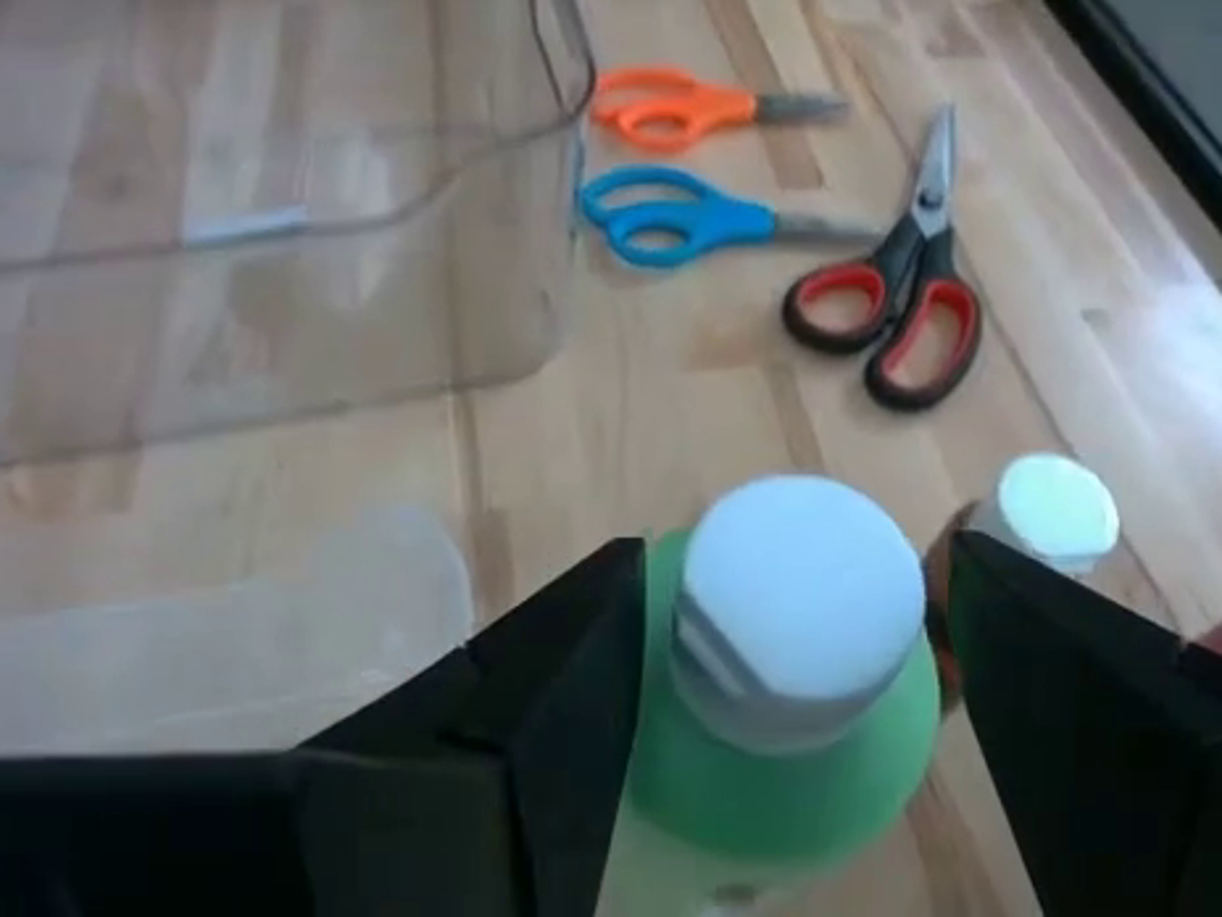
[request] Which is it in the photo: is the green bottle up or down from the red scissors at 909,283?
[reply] down
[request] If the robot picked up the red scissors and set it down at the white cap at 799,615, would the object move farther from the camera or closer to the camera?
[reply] closer
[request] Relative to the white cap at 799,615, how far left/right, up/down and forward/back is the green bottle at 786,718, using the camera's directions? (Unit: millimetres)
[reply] 1 to the left / 11 down / 1 forward
